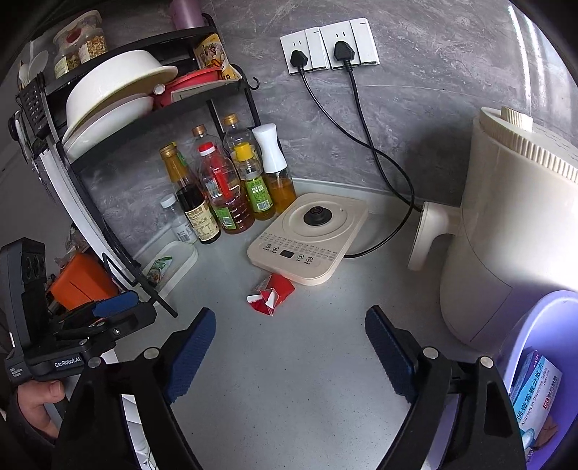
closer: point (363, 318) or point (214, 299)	Point (363, 318)
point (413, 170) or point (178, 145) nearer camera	Point (413, 170)
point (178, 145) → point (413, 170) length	0.546 meters
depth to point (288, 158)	0.509 meters
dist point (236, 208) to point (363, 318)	0.346 meters
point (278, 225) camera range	0.451 meters
